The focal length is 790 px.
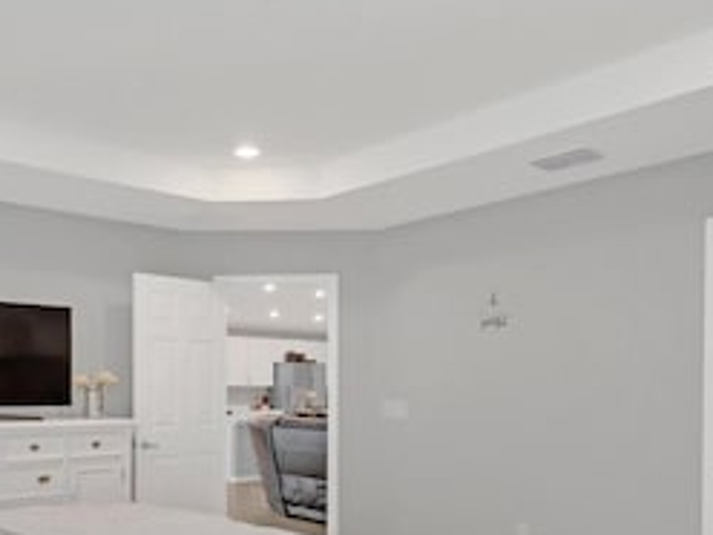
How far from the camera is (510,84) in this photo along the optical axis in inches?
153

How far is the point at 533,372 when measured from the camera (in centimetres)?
478

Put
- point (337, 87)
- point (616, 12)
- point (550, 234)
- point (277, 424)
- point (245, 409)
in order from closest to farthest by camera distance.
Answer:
point (616, 12) < point (337, 87) < point (550, 234) < point (277, 424) < point (245, 409)

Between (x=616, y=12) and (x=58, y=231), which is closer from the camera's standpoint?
(x=616, y=12)

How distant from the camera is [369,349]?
18.6ft

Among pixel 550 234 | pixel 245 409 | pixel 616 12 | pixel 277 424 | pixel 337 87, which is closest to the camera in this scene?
pixel 616 12

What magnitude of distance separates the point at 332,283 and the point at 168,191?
1.48 meters

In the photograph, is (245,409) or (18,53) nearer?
(18,53)

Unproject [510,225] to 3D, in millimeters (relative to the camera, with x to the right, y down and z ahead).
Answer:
(902, -211, 5042)

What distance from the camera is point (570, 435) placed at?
456cm

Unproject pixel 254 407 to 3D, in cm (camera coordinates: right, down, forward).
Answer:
(-155, 211, 1154)

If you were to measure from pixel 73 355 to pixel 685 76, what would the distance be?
12.0 feet

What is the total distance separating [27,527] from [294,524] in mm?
4852

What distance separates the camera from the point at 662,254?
435 cm

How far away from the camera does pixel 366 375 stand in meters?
5.64

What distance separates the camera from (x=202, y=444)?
522cm

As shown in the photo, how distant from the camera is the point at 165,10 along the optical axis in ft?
9.95

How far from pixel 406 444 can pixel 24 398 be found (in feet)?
8.36

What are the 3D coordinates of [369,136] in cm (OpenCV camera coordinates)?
(4, -68, 456)

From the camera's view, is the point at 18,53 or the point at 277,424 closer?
the point at 18,53

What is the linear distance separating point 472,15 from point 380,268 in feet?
8.89

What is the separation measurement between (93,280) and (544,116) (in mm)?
2942

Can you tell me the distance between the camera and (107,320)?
5.14 meters
